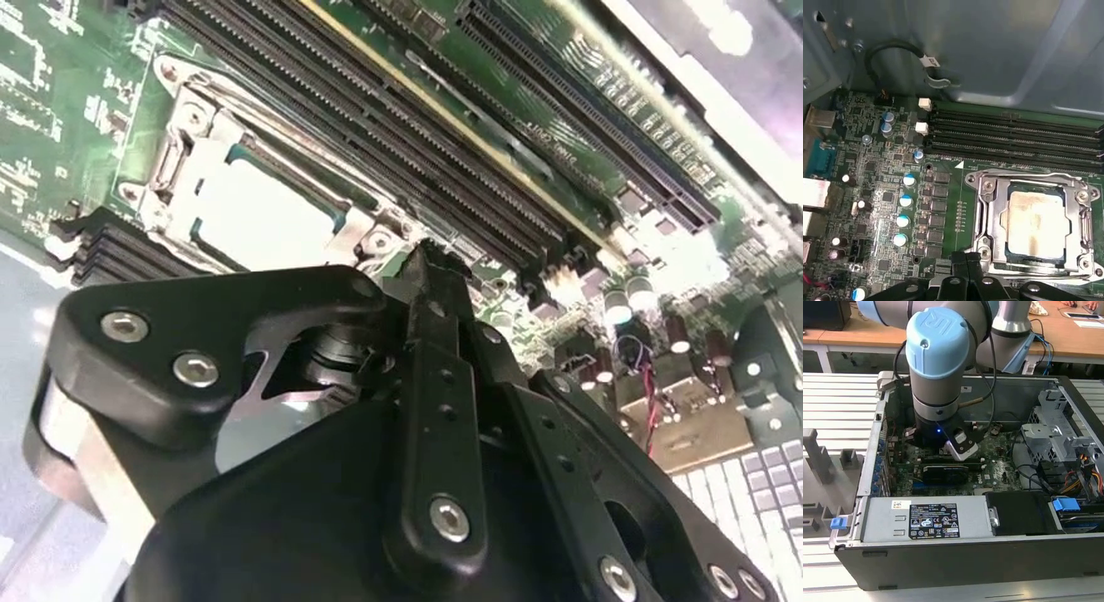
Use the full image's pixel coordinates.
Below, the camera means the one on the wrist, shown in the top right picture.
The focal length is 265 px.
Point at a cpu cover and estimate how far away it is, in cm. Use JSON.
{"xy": [1083, 229], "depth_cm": 18.5}
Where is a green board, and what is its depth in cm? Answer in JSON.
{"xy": [889, 166], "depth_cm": 19.6}
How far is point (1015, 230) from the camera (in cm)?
18.0
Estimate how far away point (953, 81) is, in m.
0.20
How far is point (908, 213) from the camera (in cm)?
18.7
